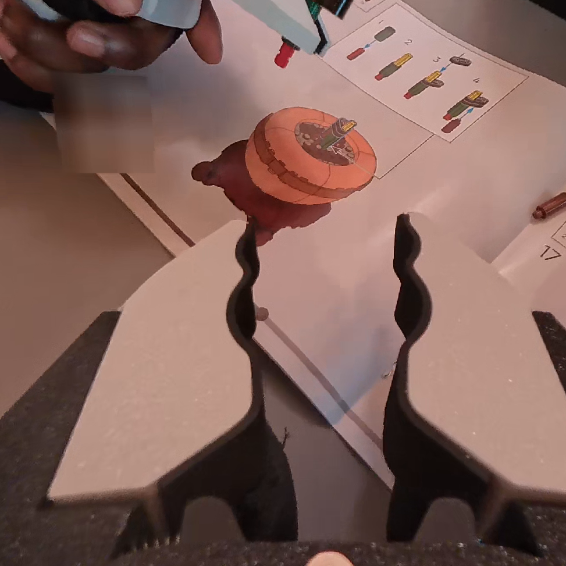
### What's the z-distance of the surface at (x=177, y=14) from the camera?
Around 17.9 cm

### So how far away from us is the surface at (x=102, y=342) in this picture?
Around 8.9 cm

### Tell me if the surface at (x=253, y=77) is farther away than the surface at (x=84, y=459). Reply YES or NO.
YES

